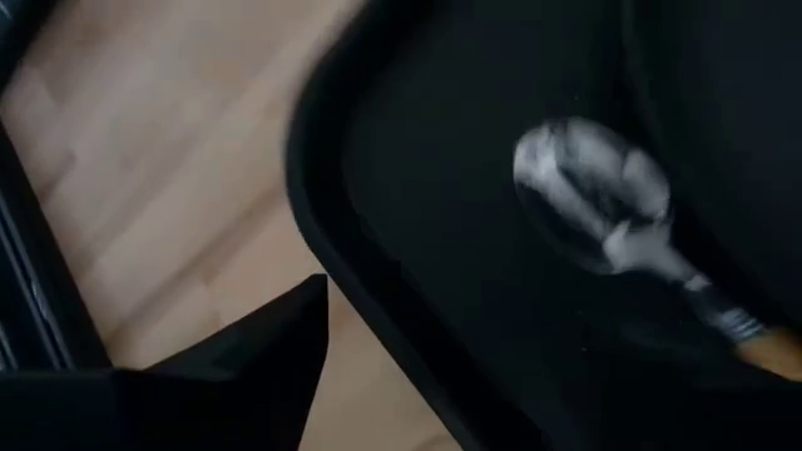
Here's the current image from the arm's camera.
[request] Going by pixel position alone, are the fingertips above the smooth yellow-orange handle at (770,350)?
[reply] Yes.
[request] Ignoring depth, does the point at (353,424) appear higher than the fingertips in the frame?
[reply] No.
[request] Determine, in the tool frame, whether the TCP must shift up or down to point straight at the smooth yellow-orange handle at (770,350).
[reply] For pointing at the smooth yellow-orange handle at (770,350), the required vertical shift in the end effector's frame is down.
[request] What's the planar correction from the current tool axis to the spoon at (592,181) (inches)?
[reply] The alignment correction needed for the spoon at (592,181) in gripper coordinates is 2.3 in to the right and 0.8 in up.
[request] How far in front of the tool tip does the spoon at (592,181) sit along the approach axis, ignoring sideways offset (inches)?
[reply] The gripper's remaining advance to be level with the spoon at (592,181) is 2.0 in.
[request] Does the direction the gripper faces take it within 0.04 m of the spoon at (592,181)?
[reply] No.
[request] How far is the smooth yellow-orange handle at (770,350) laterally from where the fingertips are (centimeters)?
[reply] Relative to the jaws, the side-to-side position of the smooth yellow-orange handle at (770,350) is 11.3 cm to the right.
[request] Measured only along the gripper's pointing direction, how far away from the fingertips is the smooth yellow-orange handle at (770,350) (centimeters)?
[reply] For the fingertips to be even with the smooth yellow-orange handle at (770,350), the arm must advance 1.7 cm.
